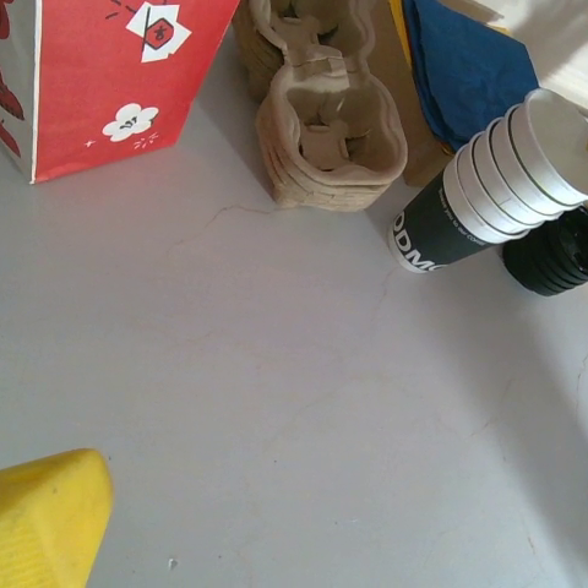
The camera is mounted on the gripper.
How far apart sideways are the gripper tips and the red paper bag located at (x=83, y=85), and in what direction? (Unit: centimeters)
13.8 left
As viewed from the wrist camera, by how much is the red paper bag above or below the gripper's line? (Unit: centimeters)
6.2 up
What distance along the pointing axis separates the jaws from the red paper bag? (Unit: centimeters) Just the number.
20.3
